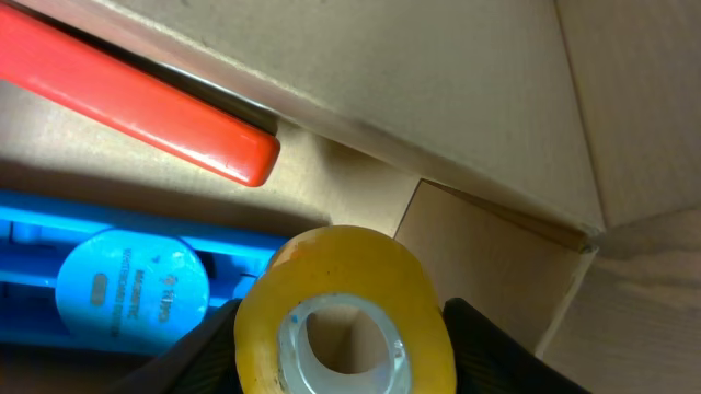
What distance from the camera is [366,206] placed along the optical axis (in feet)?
0.577

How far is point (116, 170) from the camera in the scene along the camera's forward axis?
0.492 feet

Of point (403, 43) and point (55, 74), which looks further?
point (55, 74)

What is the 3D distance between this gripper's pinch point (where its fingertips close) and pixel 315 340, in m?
0.100

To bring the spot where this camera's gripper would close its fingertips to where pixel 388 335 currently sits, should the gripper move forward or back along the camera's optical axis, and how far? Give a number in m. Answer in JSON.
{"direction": "back", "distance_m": 0.022}

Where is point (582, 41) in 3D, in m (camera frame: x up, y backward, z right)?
(0.051, -0.115, 0.077)

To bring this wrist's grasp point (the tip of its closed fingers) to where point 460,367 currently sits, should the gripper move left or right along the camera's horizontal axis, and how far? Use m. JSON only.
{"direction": "right", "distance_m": 0.026}

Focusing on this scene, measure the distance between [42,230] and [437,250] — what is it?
15.7 centimetres

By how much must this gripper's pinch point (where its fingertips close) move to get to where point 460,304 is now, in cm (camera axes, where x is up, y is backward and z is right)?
(0.7, 0.5, 2.9)

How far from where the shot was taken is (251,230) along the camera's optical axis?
0.166 metres

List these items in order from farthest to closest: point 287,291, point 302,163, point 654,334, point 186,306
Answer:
point 654,334 > point 302,163 > point 186,306 > point 287,291

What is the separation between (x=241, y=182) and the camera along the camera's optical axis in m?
0.126

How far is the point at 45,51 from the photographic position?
111mm

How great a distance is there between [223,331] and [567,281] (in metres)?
0.081

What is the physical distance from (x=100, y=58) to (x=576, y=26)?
15.8 centimetres

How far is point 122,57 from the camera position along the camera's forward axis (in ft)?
0.390

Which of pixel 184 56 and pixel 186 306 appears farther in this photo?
pixel 186 306

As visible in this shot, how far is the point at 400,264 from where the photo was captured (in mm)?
75

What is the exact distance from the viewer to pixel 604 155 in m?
0.092

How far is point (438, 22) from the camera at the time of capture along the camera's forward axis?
0.093 metres

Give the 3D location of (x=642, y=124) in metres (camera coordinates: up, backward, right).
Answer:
(0.018, -0.087, 0.073)

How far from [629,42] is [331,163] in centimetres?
11.5

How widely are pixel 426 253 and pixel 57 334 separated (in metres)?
0.147

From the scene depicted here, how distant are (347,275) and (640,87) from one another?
0.090 metres

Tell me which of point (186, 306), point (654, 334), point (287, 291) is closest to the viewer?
point (287, 291)

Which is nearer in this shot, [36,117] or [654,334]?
[36,117]

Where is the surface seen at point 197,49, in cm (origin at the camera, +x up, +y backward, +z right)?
(2.5, -6.1, -2.6)
